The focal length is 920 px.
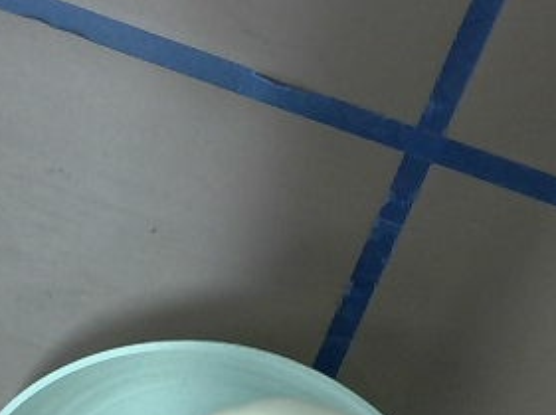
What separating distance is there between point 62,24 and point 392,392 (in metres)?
0.18

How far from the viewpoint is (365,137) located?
32.0cm

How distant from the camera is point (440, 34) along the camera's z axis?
0.31m

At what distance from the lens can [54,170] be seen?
32.9cm

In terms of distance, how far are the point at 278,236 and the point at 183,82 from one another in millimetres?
65

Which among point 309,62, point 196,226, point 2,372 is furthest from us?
point 2,372

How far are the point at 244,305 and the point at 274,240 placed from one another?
2.9 centimetres

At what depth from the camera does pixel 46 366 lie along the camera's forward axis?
1.167 ft

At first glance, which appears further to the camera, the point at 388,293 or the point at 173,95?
the point at 388,293

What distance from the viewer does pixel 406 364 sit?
1.141 ft

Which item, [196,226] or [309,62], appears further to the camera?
[196,226]

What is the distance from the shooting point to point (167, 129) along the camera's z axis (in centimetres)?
32.2

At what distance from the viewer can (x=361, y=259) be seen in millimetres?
335

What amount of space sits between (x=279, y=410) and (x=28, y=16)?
0.18m

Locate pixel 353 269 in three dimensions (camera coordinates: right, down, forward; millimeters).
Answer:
(27, 23, 336)

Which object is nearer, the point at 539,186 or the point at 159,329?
the point at 539,186

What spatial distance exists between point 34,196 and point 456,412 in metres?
0.18

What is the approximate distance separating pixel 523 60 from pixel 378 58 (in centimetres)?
4.7

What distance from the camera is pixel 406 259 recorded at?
33.4 cm

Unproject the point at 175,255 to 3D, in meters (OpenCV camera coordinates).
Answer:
(-0.038, 0.018, 0.337)

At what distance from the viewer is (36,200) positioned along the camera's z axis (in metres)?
0.33

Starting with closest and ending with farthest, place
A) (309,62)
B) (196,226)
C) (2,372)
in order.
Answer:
(309,62)
(196,226)
(2,372)

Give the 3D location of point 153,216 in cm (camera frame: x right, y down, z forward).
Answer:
(-4.6, 0.3, 33.3)
